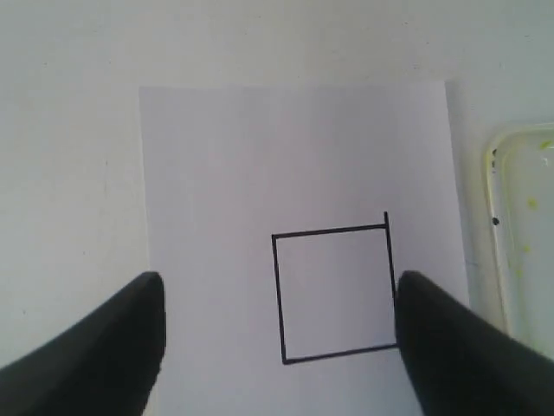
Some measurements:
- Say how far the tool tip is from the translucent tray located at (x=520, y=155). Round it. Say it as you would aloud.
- twenty-nine centimetres
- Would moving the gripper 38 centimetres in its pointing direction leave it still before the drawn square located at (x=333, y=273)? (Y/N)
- N
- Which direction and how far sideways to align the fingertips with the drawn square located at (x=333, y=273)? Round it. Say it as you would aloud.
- four centimetres to the right
